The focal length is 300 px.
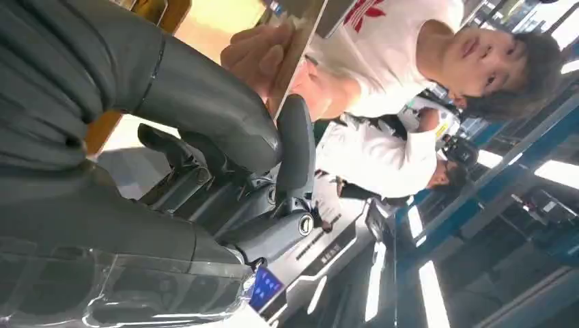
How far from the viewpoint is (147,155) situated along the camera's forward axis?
149.0 centimetres

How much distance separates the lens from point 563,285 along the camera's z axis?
188.4cm

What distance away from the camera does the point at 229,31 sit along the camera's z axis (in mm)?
580

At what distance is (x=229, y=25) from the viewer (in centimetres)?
56.7

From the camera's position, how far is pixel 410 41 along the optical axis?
2.426ft

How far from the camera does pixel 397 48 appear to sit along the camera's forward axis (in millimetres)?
752

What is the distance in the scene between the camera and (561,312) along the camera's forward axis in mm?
1904

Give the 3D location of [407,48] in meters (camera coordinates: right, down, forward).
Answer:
(0.298, -0.300, 0.746)

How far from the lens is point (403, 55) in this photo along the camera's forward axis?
29.66 inches

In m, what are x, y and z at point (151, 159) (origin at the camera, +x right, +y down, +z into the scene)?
(-0.698, -0.034, 1.487)
